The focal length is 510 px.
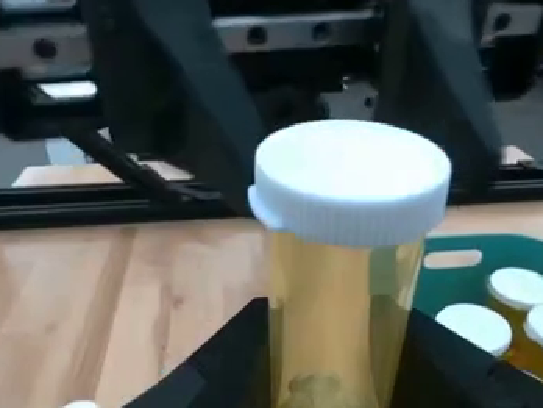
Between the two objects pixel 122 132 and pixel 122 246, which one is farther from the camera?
pixel 122 246

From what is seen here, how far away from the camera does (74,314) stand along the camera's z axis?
43.1cm

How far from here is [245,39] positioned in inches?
5.93

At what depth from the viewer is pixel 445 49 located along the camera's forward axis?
117 mm

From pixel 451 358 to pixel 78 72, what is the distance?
0.133 meters

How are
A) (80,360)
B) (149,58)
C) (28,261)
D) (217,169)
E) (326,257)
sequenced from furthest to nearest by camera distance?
(28,261), (80,360), (149,58), (217,169), (326,257)

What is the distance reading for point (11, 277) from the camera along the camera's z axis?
18.99 inches

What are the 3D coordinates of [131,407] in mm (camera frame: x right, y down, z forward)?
(-17, 25, 60)

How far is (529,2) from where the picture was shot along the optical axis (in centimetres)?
16.4

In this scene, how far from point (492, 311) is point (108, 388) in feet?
0.885

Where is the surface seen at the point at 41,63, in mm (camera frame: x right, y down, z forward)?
(-66, -40, 145)

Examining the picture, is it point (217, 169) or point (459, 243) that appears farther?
point (459, 243)

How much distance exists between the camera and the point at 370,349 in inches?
2.85

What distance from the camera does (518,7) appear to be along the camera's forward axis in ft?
0.532

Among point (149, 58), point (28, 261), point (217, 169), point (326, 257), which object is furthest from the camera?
point (28, 261)

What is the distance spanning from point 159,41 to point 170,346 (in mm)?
321

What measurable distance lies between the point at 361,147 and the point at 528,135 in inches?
143.27

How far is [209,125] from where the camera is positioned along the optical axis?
4.01 inches

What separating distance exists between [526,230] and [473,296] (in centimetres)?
20.1

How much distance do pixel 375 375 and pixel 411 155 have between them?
0.034 meters

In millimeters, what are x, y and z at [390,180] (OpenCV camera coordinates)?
(15, -3, 62)

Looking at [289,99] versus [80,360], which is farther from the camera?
[80,360]

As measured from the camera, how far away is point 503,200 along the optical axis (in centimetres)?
62.0
